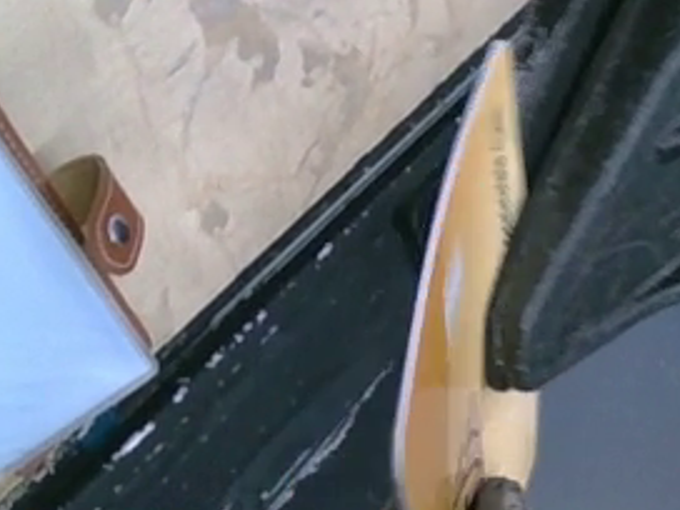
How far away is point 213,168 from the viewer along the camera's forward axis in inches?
15.48

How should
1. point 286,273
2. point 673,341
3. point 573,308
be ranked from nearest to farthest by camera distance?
point 573,308
point 286,273
point 673,341

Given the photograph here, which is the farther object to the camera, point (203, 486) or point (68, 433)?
point (203, 486)

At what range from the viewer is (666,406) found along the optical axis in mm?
690

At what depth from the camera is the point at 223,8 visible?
0.40 meters

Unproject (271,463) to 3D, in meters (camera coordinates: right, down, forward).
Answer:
(-0.024, 0.078, 0.408)

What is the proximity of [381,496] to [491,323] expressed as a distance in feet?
1.12

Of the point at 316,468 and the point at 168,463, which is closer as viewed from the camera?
the point at 168,463

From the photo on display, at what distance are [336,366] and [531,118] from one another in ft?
1.03

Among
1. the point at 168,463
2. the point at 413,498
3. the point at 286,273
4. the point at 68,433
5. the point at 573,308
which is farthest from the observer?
the point at 286,273

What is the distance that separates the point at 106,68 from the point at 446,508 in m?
0.27

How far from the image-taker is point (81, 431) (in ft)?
1.15

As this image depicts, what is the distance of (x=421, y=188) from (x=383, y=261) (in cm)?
4.2

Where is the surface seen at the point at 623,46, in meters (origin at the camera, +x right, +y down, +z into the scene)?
(0.034, -0.025, 0.128)

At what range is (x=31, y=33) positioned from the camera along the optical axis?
337 millimetres

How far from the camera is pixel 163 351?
37.7cm

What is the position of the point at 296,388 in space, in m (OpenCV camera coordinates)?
(-0.015, 0.052, 0.419)

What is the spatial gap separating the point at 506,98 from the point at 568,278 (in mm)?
23

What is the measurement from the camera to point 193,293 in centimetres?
38.6

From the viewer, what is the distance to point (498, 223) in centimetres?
12.6

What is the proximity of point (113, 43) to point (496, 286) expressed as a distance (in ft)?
0.85

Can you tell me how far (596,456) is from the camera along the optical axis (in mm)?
609

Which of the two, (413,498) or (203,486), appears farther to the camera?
(203,486)
